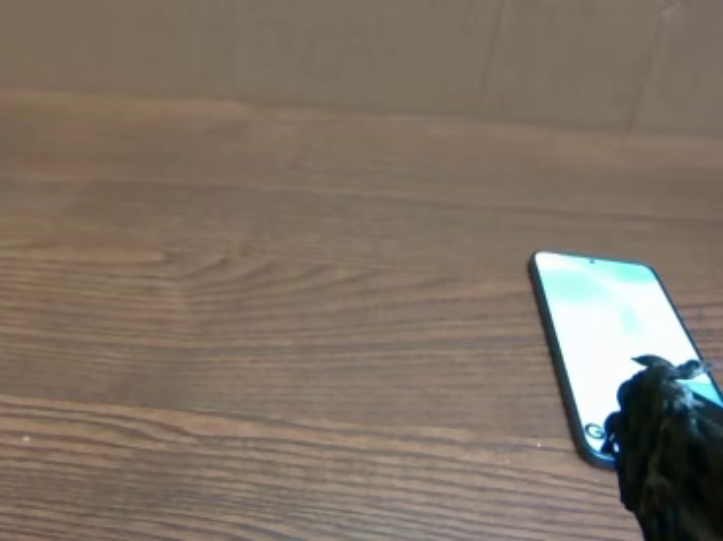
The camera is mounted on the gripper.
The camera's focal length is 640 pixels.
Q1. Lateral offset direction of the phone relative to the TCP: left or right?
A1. right

